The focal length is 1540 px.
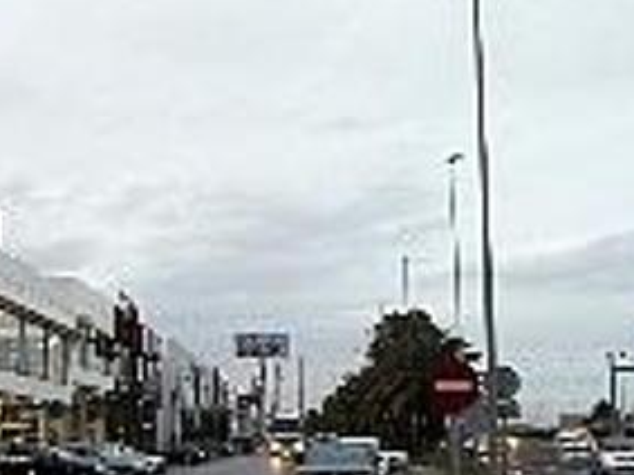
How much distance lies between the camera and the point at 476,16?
32.1 m

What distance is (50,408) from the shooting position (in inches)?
2868

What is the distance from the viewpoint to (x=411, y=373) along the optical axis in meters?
77.9

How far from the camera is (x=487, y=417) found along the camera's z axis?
27887 mm

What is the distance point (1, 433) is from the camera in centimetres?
6148

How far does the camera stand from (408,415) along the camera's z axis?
78.1m

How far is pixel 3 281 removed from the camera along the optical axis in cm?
5932

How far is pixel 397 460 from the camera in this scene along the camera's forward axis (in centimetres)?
6723
